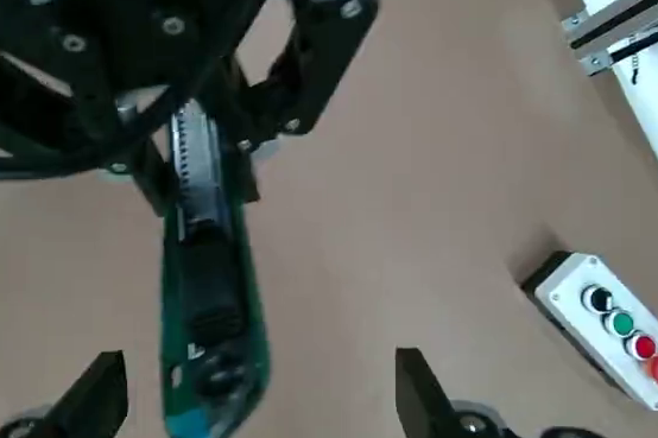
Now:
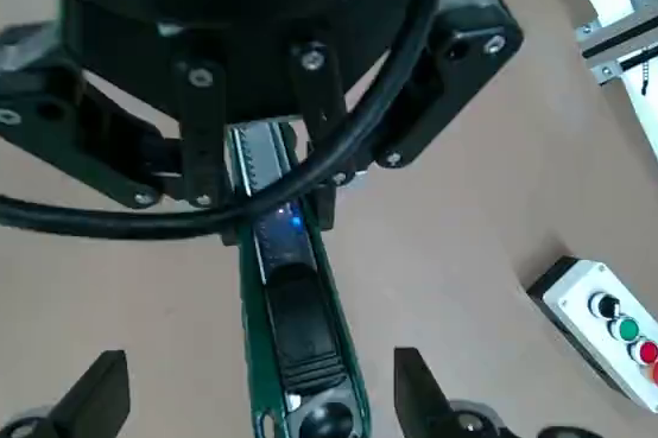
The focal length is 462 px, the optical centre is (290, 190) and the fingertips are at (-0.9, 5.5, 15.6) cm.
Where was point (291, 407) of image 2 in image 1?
[192, 356]
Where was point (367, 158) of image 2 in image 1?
[270, 125]
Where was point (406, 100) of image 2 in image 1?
[295, 66]
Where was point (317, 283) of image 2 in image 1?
[232, 248]
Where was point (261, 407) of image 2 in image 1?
[170, 359]
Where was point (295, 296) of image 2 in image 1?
[206, 256]
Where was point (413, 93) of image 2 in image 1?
[301, 60]
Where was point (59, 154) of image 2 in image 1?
out of view
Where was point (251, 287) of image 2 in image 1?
[169, 250]
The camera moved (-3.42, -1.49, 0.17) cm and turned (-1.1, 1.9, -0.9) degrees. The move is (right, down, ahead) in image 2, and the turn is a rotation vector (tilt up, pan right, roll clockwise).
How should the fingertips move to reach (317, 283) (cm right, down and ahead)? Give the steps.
In image 1: (232, 248)
Lens distortion: small
Corrected for the turn = (232, 248) rotated by (1.1, -1.9, 0.9) degrees = (216, 238)
Disparity in x = 216 - 317 = -101 px
Pixels from centre = 216 - 290 = -74 px
Depth = (focal length * move right - pixels from centre * move ahead) / disparity = (462 * (-3.42) - (-74) * 0.17) / (-101) = (-1580.04 - (-12.58)) / (-101) = -1567.46 / (-101) = 15.5 cm
Right of the camera = (x - centre x) * depth / focal length = (317 - 290) * 15.5 / 462 = 0.9 cm
Down from the camera = (y - centre y) * depth / focal length = (283 - 190) * 15.5 / 462 = 3.1 cm
From the fingertips = (right, down, depth) - fingertips = (0.9, 3.1, 15.5) - (-0.9, 5.5, 15.6) = (1.8, -2.4, -0.1) cm
Between the fingers? no
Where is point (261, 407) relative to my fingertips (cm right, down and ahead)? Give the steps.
In image 1: (170, 359)
Lens distortion: small
Corrected for the turn = (170, 359) rotated by (1.1, -1.9, 0.9) degrees = (152, 349)
Disparity in x = 152 - 261 = -109 px
Pixels from centre = 152 - 290 = -138 px
Depth = (focal length * move right - pixels from centre * move ahead) / disparity = (462 * (-3.42) - (-138) * 0.17) / (-109) = (-1580.04 - (-23.46)) / (-109) = -1556.58 / (-109) = 14.3 cm
Right of the camera = (x - centre x) * depth / focal length = (261 - 290) * 14.3 / 462 = -0.9 cm
Down from the camera = (y - centre y) * depth / focal length = (407 - 190) * 14.3 / 462 = 6.7 cm
From the fingertips = (right, down, depth) - fingertips = (-0.9, 6.7, 14.3) - (-0.9, 5.5, 15.6) = (0.0, 1.2, -1.3) cm
Between the fingers? maybe
